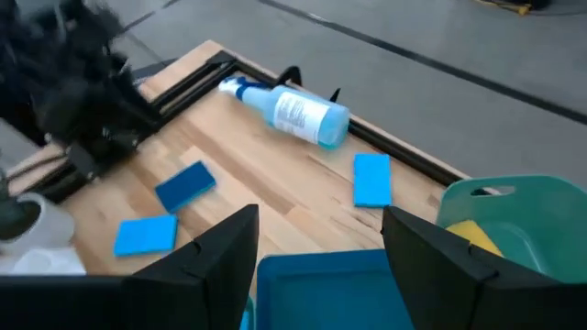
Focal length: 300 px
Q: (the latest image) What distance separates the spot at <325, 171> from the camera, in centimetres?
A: 57.5
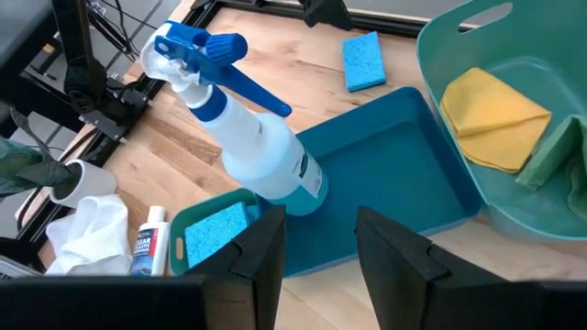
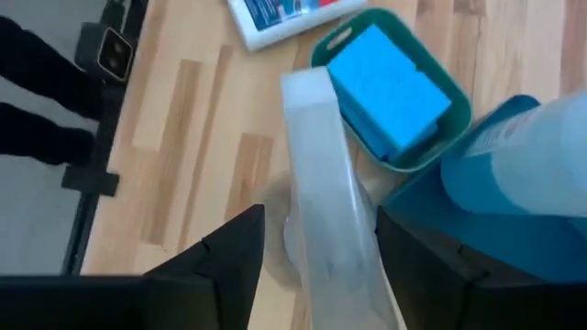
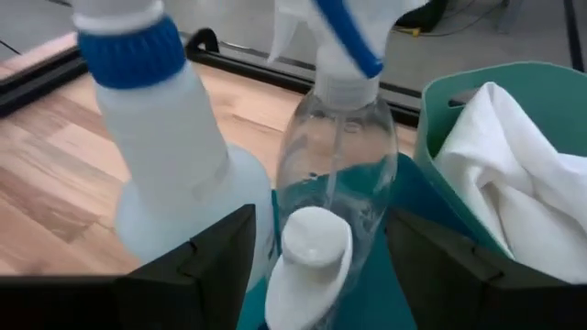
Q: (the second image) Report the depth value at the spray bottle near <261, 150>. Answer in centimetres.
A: 31.3
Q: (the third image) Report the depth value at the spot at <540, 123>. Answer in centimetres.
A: 20.0
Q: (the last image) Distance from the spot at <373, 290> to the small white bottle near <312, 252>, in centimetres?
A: 20.1
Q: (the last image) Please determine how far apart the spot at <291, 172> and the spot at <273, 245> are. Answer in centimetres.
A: 5.0
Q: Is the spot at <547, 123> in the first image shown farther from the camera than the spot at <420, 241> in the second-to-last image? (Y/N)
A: Y
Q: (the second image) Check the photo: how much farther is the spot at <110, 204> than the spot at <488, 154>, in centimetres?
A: 16.6
